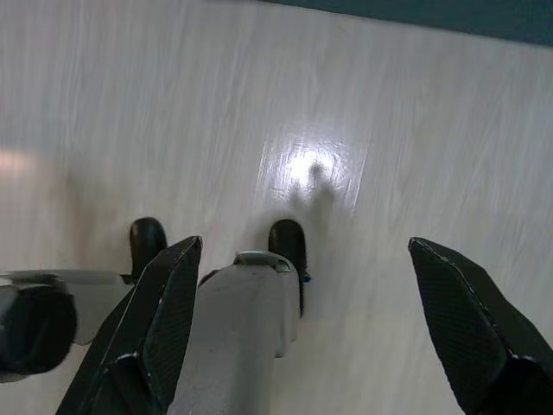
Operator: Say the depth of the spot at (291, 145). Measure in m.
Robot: 0.63m
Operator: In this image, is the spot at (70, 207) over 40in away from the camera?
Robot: no
